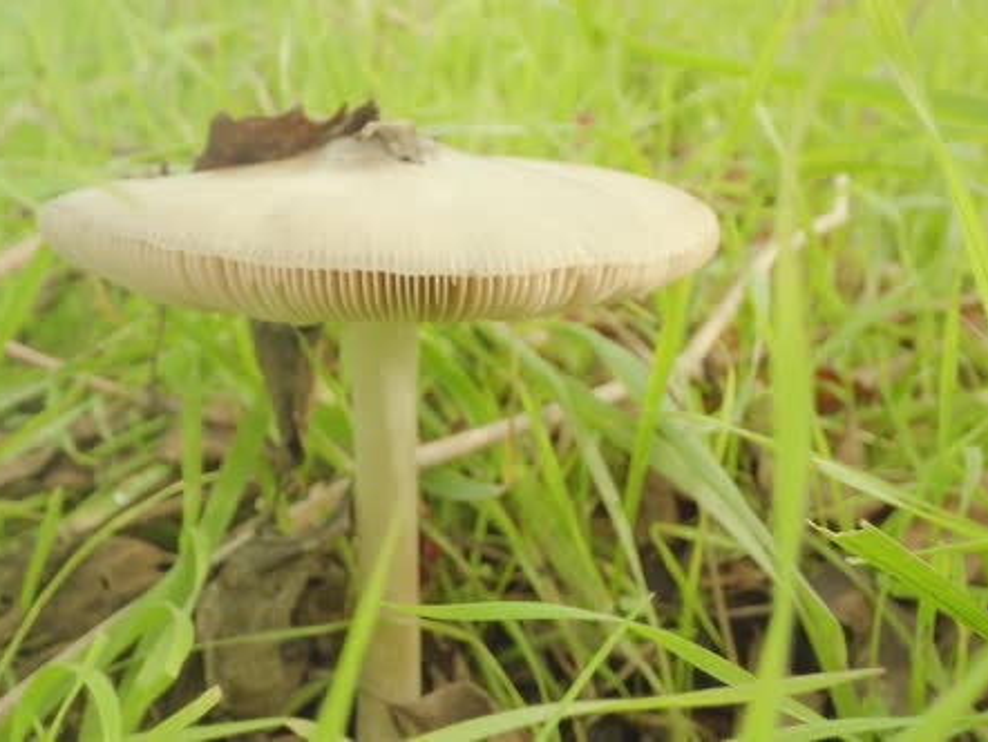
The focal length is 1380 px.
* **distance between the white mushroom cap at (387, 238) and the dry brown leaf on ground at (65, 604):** 4.0 inches.
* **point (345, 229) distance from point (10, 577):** 3.9 inches.
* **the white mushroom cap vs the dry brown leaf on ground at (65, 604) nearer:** The white mushroom cap.
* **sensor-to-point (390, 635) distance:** 9.2 inches.
